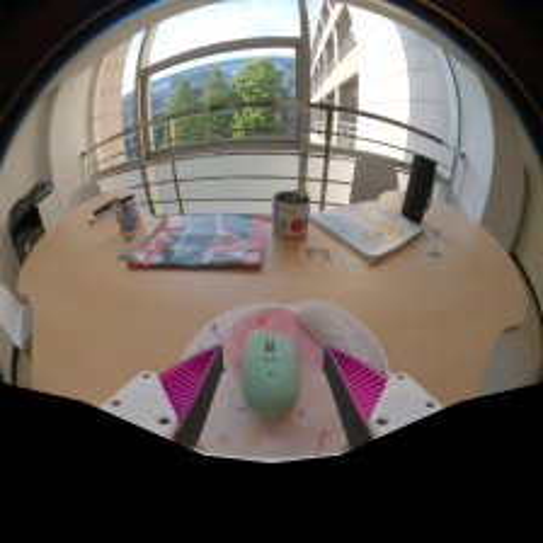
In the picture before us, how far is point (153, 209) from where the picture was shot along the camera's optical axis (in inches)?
76.88

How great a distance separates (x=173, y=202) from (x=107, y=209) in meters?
1.348

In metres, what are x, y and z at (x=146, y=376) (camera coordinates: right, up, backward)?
(-0.068, -0.058, -0.089)

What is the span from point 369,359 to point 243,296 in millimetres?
197

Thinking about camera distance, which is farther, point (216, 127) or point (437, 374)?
point (216, 127)

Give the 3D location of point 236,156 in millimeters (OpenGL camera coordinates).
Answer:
(-300, 966, -1591)

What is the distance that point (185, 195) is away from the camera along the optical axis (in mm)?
1829

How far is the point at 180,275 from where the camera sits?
0.349m

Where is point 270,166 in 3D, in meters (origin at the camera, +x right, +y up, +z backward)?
(-0.013, 0.874, -1.623)

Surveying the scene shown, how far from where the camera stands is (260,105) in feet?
4.172

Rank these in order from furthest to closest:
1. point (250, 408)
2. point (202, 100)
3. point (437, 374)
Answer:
1. point (202, 100)
2. point (437, 374)
3. point (250, 408)

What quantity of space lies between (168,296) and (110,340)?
12.6 cm

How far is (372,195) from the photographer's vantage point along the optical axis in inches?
45.07

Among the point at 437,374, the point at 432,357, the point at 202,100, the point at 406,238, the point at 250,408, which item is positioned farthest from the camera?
the point at 202,100

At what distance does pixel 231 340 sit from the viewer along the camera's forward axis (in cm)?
25.1

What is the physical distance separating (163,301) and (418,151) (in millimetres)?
2215

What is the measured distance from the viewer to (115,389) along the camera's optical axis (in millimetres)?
181

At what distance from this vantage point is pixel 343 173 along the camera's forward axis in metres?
1.585

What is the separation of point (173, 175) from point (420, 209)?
189.5 centimetres

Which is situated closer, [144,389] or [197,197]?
[144,389]

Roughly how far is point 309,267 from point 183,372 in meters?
0.293

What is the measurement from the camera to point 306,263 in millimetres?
376

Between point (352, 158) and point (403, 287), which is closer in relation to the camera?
point (403, 287)
